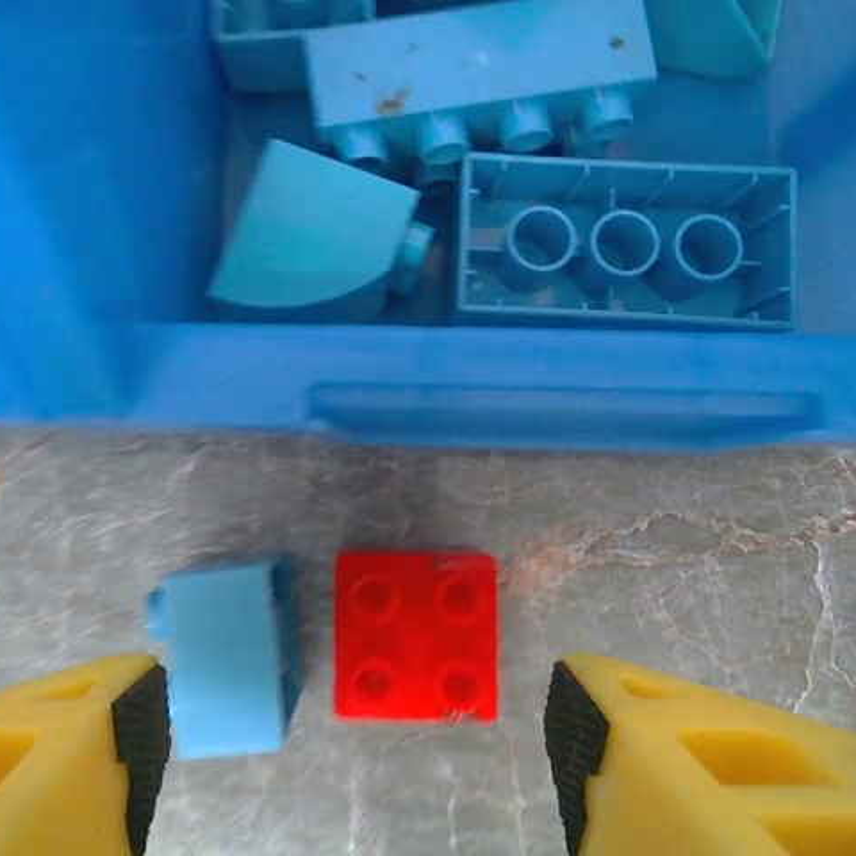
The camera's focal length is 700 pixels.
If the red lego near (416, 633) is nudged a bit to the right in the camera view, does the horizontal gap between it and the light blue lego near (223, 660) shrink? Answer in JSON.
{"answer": "no"}

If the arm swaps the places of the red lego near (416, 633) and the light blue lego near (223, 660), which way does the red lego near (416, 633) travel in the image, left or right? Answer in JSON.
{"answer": "left"}

